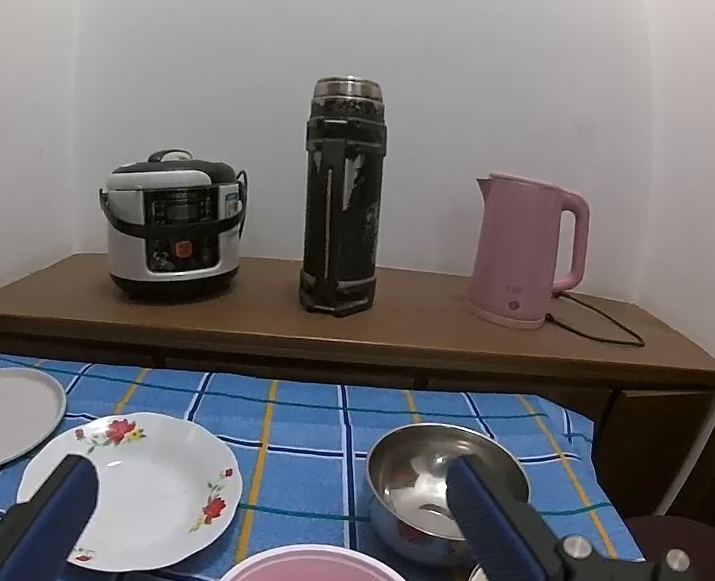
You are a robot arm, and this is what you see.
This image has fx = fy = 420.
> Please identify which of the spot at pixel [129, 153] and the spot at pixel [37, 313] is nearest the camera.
The spot at pixel [37, 313] is closer to the camera.
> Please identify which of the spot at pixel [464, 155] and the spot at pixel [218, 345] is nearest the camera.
The spot at pixel [218, 345] is closer to the camera.
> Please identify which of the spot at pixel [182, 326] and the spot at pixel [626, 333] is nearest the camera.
The spot at pixel [182, 326] is closer to the camera.
